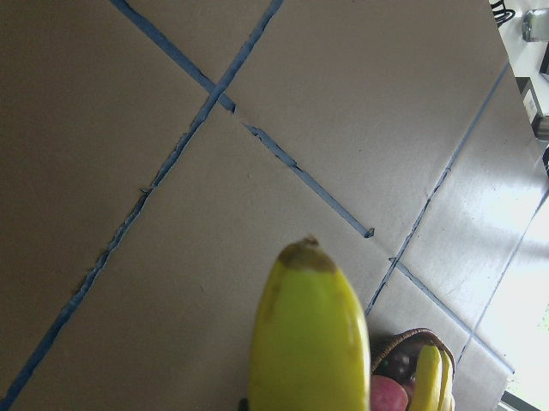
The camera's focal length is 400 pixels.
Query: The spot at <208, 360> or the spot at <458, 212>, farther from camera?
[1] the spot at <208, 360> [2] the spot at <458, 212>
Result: [2] the spot at <458, 212>
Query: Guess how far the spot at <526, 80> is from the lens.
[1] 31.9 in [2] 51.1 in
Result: [1] 31.9 in
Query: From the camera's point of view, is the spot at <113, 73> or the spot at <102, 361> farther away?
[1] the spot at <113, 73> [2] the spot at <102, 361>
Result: [2] the spot at <102, 361>
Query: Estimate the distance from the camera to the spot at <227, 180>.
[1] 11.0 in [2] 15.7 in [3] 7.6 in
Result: [2] 15.7 in
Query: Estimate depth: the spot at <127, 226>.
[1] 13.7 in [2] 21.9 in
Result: [1] 13.7 in
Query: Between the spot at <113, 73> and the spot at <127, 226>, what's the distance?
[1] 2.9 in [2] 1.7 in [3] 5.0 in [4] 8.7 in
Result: [3] 5.0 in
